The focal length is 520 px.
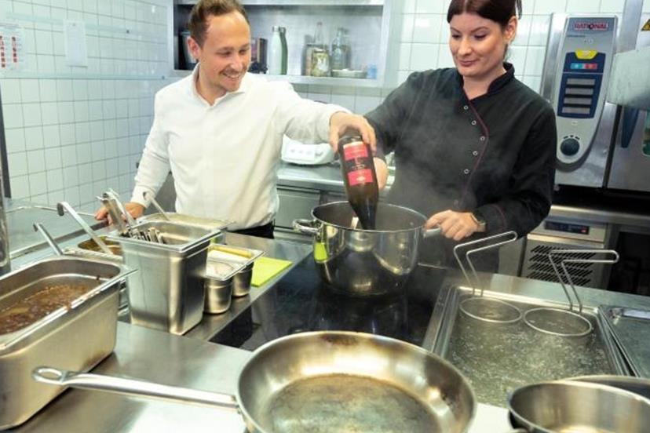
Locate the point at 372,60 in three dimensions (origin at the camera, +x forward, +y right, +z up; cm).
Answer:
(344, 31, 102)

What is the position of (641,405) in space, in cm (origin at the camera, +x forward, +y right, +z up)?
(70, 42, -25)

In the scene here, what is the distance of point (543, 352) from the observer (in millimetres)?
1112

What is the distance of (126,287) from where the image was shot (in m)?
1.09

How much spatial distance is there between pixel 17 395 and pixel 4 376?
1.6 inches

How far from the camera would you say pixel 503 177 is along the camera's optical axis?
187 centimetres

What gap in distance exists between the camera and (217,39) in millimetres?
1834

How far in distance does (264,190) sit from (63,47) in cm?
194

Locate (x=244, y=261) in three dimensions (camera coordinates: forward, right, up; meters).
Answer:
(1.21, -0.19, -0.11)

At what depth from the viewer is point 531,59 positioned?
3.10m

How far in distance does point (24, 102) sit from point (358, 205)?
248 cm

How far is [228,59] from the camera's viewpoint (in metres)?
1.87

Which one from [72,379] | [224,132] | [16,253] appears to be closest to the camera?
[72,379]

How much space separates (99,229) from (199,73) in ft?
2.54

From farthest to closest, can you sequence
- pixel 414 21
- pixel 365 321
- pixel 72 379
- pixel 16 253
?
pixel 414 21 → pixel 16 253 → pixel 365 321 → pixel 72 379

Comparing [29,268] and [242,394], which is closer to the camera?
[242,394]

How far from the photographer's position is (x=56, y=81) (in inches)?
123

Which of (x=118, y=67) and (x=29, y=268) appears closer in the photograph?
(x=29, y=268)

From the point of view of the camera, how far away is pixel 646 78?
0.70 meters

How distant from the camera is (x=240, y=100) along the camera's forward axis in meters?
2.01

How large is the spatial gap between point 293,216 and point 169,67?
1790 millimetres

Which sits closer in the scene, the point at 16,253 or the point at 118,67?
the point at 16,253

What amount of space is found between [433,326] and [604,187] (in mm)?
2020
